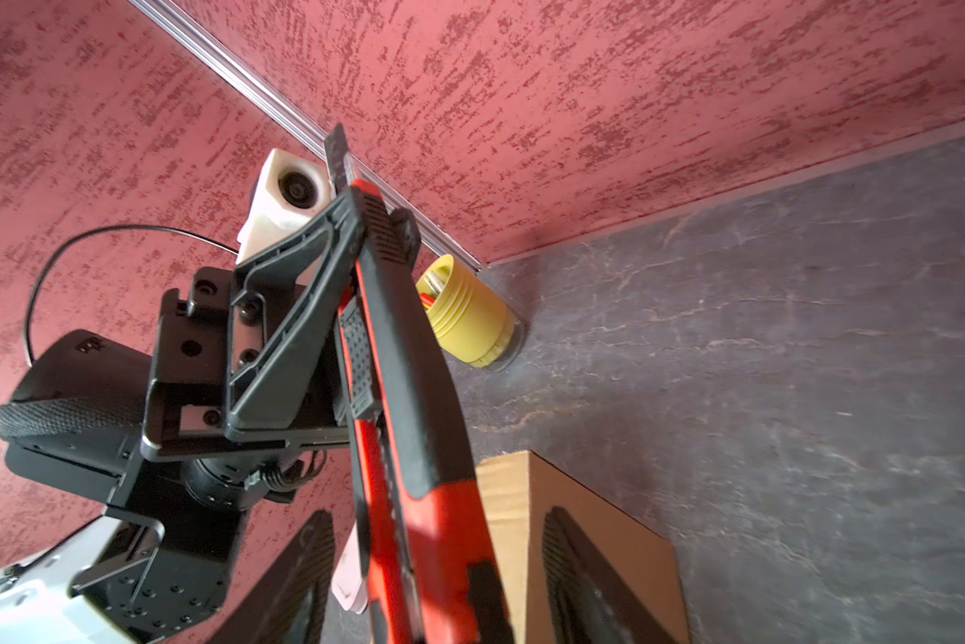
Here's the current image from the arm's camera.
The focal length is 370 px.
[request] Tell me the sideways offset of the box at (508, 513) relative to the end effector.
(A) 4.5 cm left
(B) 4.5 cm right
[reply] B
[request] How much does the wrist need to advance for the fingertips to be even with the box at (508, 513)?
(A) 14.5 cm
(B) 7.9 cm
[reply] B
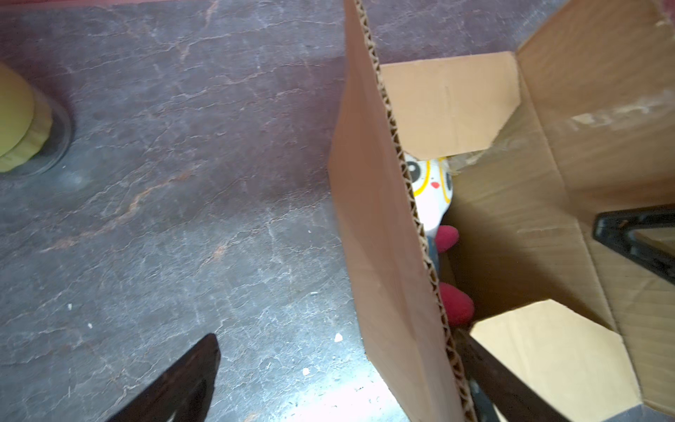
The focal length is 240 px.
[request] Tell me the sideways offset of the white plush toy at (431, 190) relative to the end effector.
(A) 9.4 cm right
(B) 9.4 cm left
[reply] A
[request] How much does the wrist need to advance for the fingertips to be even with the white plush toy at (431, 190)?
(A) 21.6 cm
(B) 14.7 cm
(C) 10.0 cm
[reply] B
